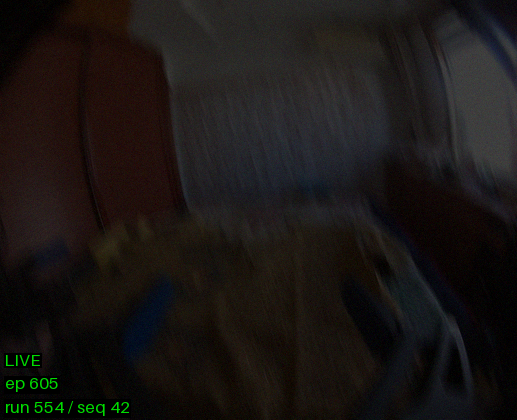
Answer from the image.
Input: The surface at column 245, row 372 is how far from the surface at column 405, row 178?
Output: 2.010 meters
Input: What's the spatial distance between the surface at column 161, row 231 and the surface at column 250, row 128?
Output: 1.827 meters
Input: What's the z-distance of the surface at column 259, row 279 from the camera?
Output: 0.322 meters
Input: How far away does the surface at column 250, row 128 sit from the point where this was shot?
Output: 2.003 meters
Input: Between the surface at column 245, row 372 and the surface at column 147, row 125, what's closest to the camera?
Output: The surface at column 245, row 372
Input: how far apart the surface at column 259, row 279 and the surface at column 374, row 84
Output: 2.411 meters
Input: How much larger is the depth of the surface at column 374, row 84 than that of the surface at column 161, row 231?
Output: 1.049 meters
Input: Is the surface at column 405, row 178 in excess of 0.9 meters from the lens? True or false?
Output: True
